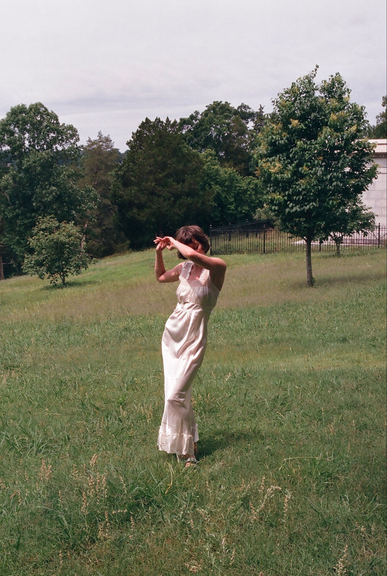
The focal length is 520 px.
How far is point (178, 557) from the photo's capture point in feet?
9.97

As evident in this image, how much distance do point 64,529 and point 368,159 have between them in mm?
15288

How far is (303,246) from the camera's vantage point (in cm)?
2648

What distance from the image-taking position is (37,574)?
9.53ft

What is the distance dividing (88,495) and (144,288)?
411 inches

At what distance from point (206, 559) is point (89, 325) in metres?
8.84

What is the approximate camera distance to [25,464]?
4191mm

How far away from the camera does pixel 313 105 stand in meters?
15.8

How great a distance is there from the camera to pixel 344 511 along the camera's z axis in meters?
3.51

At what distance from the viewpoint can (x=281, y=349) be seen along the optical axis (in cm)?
905

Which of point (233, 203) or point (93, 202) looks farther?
point (93, 202)

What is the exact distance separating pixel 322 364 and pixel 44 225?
1634cm

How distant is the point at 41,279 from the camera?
23.5 m

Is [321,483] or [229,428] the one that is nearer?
[321,483]

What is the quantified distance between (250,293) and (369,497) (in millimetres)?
10609

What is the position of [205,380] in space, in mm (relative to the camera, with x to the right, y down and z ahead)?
(163, 1218, 6781)

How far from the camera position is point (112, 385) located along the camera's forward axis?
6.63 metres

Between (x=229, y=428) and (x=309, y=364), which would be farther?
(x=309, y=364)

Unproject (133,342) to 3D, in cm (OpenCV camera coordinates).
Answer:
(-112, 102, 959)

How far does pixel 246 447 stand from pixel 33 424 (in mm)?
2148

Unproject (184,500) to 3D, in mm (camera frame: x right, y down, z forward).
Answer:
(-61, 1460, 3555)

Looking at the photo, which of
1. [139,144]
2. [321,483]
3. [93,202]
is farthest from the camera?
[93,202]

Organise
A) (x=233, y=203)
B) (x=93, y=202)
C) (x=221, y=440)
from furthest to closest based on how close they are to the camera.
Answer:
1. (x=93, y=202)
2. (x=233, y=203)
3. (x=221, y=440)
